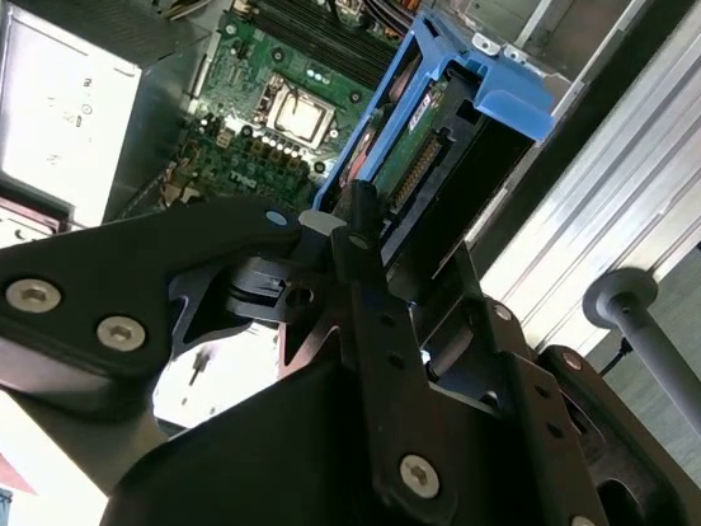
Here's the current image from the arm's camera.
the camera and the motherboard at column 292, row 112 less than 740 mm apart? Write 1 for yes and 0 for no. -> 1
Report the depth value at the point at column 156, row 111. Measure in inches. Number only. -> 15
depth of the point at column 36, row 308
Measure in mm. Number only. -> 67
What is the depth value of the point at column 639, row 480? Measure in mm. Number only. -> 91
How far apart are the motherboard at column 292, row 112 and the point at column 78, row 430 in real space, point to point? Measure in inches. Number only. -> 16
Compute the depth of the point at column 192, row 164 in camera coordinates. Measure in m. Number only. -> 0.49
